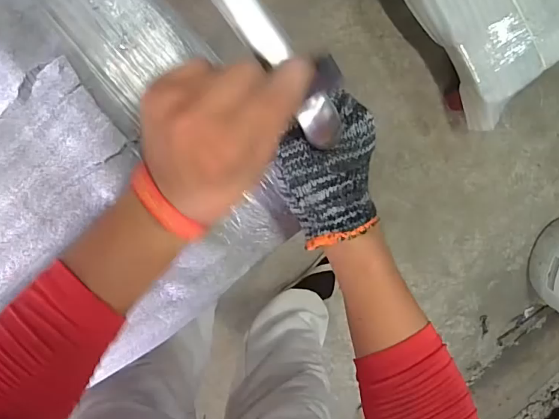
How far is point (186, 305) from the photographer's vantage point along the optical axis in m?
0.414

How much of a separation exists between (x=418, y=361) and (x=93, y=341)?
235 mm

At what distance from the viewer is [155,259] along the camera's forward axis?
11.40 inches

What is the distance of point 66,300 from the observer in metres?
0.263

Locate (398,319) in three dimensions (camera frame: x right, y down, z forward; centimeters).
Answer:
(9.2, 8.3, 33.7)

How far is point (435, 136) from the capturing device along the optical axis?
1.215 meters

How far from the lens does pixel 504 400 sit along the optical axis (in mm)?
1370

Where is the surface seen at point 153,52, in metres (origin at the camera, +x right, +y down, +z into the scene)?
(-0.099, -0.126, 0.344)

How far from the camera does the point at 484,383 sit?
1.474 meters

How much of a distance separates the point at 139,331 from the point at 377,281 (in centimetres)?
22.8

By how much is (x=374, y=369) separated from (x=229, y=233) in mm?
170

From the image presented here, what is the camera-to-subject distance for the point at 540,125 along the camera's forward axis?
125.6 cm

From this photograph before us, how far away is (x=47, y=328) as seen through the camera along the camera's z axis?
252 mm

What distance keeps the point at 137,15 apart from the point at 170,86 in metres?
0.125

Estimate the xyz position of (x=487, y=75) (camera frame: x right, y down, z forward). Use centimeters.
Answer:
(50.9, -31.5, 99.9)

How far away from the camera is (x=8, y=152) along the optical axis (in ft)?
1.110
